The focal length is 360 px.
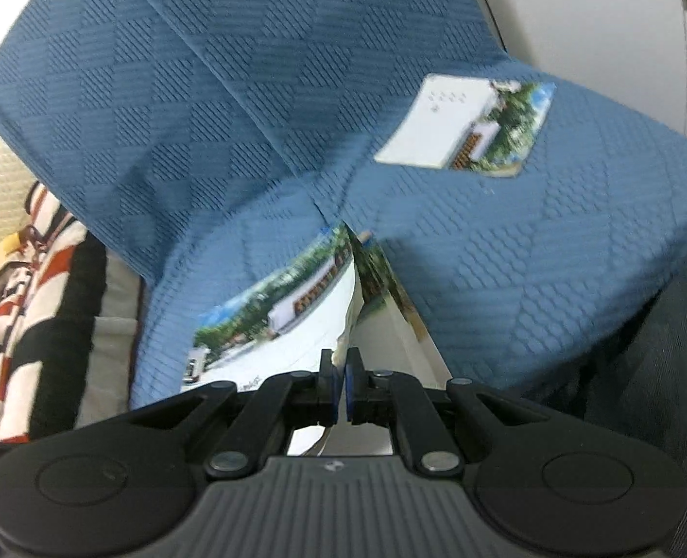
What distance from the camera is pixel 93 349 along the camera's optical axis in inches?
17.79

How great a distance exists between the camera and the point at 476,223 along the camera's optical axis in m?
0.302

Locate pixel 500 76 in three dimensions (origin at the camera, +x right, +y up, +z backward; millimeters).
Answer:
(212, 269, -394)

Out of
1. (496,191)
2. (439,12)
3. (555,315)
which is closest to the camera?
(555,315)

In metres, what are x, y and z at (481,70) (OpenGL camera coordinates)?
(0.198, 0.294, -0.421)

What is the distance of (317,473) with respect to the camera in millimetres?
55

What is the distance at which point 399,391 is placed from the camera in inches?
3.46

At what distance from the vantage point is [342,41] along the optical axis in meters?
0.382

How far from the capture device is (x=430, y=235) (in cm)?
32.4

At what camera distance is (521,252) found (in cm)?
26.0

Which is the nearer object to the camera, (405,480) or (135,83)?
(405,480)

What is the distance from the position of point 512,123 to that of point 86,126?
58.0cm

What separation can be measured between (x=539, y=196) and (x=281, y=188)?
14.13 inches

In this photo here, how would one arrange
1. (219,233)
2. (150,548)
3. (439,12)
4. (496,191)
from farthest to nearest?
(219,233) → (439,12) → (496,191) → (150,548)

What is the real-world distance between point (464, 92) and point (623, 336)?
0.358m

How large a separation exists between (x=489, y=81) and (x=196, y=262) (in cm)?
51.4

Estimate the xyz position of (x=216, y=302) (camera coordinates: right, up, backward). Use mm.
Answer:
(-167, -32, -456)

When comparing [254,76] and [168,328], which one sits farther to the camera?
[168,328]

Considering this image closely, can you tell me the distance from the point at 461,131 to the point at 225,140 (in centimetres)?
32.0

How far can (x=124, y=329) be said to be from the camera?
0.505 meters

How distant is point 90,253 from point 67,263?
5.1cm

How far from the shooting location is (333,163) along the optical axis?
47.3 centimetres
